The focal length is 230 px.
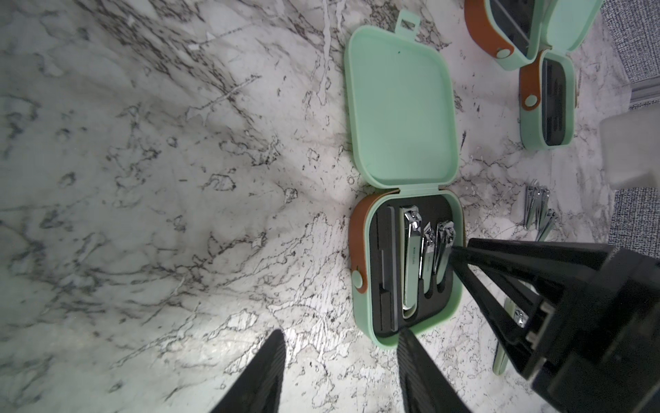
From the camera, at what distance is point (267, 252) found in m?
0.14

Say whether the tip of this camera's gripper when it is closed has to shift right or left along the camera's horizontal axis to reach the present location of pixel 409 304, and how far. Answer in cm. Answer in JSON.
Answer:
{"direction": "right", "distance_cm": 5.8}

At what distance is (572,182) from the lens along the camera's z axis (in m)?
0.37

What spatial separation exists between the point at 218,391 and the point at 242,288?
0.178 feet

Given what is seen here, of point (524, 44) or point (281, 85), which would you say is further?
point (524, 44)

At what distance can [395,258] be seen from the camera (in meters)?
0.17

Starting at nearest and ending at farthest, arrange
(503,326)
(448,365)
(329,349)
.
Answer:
(503,326) < (329,349) < (448,365)

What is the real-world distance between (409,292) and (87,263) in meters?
0.19

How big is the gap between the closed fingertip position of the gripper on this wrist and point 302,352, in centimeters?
7.2

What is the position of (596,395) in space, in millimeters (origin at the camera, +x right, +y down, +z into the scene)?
(104, 69, 91)

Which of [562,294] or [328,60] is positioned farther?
[328,60]

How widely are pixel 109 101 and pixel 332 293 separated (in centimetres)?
15.1

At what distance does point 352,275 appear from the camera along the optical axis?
160mm

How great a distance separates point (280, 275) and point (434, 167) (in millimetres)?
153

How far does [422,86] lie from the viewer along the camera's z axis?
0.19 m

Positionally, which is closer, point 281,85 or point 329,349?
point 281,85

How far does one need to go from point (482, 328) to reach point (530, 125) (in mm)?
226

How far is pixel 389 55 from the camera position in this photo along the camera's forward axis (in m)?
0.17

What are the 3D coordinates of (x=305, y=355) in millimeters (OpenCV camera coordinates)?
(-21, 90, 153)

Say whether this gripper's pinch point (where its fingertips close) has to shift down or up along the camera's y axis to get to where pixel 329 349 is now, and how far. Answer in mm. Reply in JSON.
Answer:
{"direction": "down", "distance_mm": 41}

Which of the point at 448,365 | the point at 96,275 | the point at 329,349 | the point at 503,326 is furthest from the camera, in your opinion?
the point at 448,365

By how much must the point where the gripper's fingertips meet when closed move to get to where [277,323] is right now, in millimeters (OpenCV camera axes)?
(-37, 15, 48)

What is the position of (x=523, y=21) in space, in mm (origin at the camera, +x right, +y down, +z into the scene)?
(196, -186, 241)

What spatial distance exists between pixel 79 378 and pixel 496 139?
354 millimetres

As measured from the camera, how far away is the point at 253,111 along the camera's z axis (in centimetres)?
13.0

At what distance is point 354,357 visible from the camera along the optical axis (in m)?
0.17

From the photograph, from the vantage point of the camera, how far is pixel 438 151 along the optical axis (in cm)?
20.4
